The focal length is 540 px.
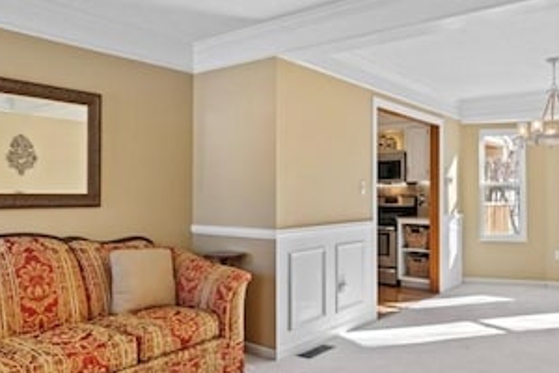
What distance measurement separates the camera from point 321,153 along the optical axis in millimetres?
4694

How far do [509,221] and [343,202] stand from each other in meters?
3.30

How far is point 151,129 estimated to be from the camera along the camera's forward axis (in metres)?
4.46

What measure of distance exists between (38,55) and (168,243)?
1.69 m

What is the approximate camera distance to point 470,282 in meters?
7.15

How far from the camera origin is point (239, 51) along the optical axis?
4362mm

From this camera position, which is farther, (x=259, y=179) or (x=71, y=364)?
(x=259, y=179)

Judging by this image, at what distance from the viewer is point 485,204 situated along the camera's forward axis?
7.22 m

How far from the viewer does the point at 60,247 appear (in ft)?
12.1

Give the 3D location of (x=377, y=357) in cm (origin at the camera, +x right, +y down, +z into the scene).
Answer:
(76, 131, 409)

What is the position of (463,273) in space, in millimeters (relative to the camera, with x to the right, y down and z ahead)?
(2561, 1201, 7262)

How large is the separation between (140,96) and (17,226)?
1.34 m

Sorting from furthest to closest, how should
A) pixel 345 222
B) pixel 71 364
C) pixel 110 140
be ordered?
1. pixel 345 222
2. pixel 110 140
3. pixel 71 364

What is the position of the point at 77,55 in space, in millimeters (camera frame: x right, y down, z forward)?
(-1414, -933, 4006)

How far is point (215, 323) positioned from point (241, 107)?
1739 millimetres

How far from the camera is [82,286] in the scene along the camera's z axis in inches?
143

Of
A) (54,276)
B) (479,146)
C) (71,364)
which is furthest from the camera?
(479,146)

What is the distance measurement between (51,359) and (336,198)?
277cm

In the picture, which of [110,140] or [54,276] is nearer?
[54,276]

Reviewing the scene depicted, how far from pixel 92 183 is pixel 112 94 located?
699 mm

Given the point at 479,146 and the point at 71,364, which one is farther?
the point at 479,146

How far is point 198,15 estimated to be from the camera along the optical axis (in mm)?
3934

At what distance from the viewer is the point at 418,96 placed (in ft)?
20.0
